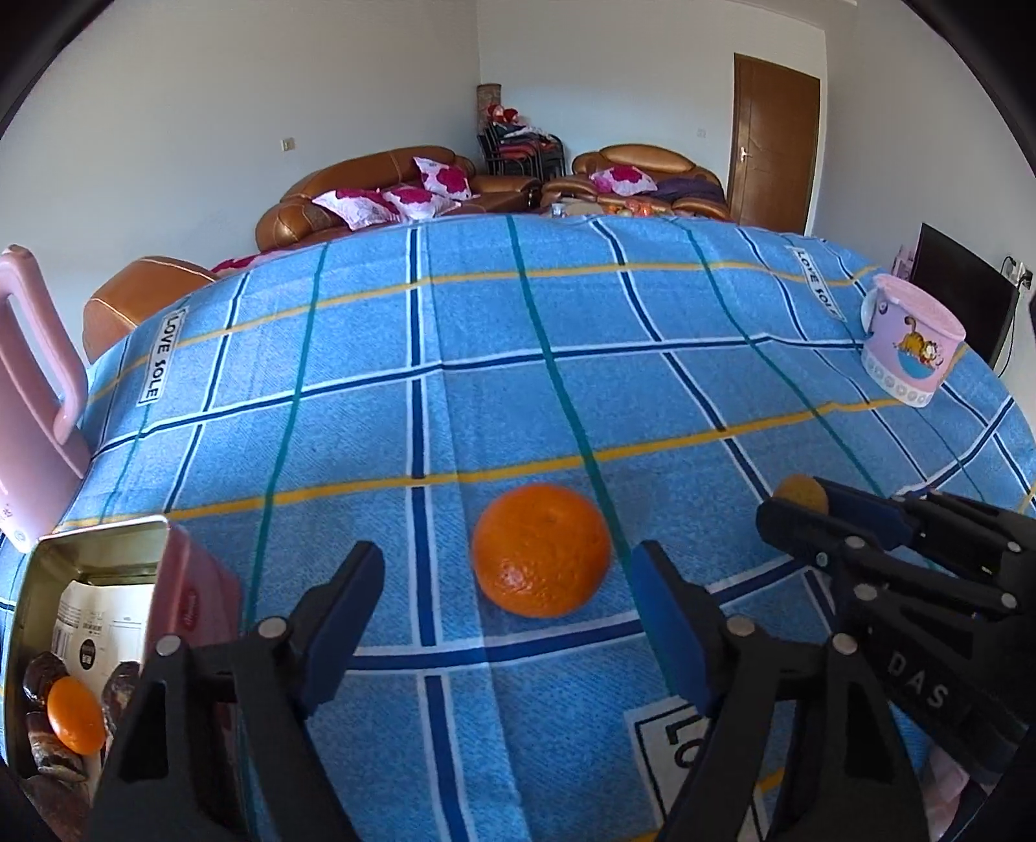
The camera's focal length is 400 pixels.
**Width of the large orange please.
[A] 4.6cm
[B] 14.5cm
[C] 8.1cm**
[A] 4.6cm

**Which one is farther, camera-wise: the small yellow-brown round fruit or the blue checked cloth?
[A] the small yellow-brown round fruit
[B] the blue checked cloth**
[B] the blue checked cloth

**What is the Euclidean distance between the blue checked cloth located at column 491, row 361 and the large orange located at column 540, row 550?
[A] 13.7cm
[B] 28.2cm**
[A] 13.7cm

